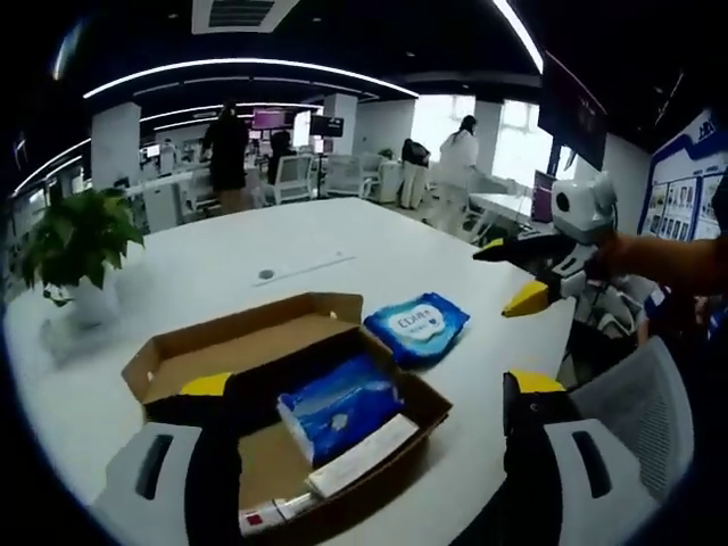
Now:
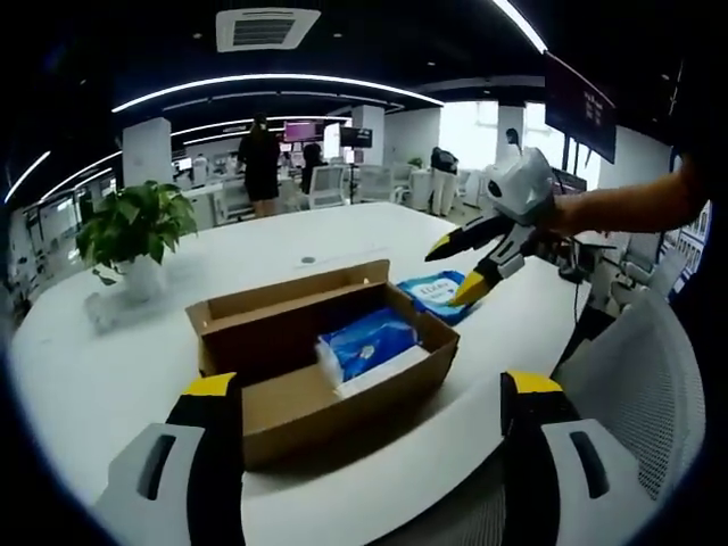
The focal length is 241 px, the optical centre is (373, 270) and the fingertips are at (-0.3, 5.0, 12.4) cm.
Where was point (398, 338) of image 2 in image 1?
[377, 404]
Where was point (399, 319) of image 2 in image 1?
[376, 374]
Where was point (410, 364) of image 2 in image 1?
[395, 445]
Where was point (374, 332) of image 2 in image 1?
[347, 398]
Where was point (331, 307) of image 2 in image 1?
[293, 358]
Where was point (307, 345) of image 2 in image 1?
[267, 400]
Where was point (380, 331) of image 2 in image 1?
[355, 396]
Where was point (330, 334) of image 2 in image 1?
[293, 398]
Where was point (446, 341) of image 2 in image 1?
[436, 414]
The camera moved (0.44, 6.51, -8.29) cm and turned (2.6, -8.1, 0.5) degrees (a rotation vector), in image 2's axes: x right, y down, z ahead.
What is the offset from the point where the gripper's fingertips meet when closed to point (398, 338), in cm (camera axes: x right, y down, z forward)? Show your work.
Match in image 1: (377, 404)
Lens distortion: too large to triangulate
Depth ≈ 31.3 cm
Right of the camera ≈ 3.4 cm
Down from the camera ≈ 9.1 cm
Offset = (right, down, depth) − fingertips = (3.4, 9.1, 31.3) − (-0.3, 5.0, 12.4) = (3.7, 4.1, 18.9) cm
Between the fingers? no
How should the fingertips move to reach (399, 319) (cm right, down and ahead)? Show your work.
Match in image 1: (376, 374)
Lens distortion: too large to triangulate
Depth ≈ 34.4 cm
Right of the camera ≈ 3.9 cm
Down from the camera ≈ 7.0 cm
Offset = (right, down, depth) − fingertips = (3.9, 7.0, 34.4) − (-0.3, 5.0, 12.4) = (4.2, 2.0, 22.0) cm
Between the fingers? no
